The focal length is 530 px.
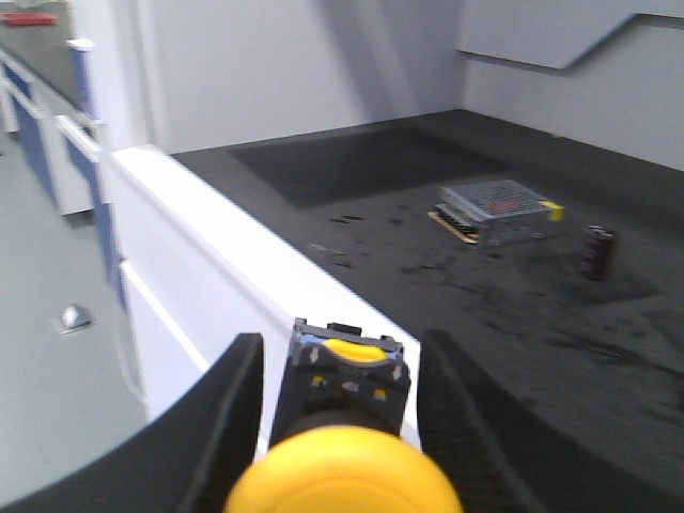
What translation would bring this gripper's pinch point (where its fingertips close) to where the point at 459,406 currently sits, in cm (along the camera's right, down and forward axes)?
(2.0, -0.1, -2.9)

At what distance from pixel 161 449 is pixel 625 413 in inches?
16.11

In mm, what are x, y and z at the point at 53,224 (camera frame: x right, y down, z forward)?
(-1360, -72, 2542)

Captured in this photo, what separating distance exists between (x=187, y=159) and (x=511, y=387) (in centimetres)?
62.3

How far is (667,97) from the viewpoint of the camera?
0.901 metres

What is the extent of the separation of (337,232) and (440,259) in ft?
0.417

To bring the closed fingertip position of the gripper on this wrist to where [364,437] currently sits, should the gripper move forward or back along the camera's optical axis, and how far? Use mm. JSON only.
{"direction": "back", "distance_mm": 43}

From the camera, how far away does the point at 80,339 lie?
1.796m

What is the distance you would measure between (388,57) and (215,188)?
0.515m

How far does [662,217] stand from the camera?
73.0 centimetres

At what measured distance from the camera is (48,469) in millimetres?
1334

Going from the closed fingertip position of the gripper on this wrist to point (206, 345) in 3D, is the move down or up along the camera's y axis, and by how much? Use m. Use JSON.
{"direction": "down", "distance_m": 0.106}

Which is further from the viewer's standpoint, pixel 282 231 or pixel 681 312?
pixel 282 231

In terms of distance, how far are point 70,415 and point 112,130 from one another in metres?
1.035

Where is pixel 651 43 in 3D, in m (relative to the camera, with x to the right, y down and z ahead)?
(0.521, -0.331, 0.896)

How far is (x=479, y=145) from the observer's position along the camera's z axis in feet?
3.229

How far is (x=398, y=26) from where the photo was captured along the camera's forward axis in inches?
41.32

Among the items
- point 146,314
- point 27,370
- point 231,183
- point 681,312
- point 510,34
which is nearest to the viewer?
point 681,312

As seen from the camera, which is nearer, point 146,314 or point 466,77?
point 146,314

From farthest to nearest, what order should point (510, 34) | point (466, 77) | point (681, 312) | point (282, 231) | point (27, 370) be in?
point (27, 370) > point (466, 77) > point (510, 34) > point (282, 231) > point (681, 312)

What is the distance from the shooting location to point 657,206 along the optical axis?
0.765m

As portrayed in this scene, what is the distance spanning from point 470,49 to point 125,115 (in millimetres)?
737

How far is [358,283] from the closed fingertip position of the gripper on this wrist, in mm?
410

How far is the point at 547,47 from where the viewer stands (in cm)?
101.9

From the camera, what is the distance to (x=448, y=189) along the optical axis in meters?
0.669

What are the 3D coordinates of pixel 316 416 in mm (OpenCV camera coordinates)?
(-4, 28, 83)

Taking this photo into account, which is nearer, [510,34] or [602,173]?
[602,173]
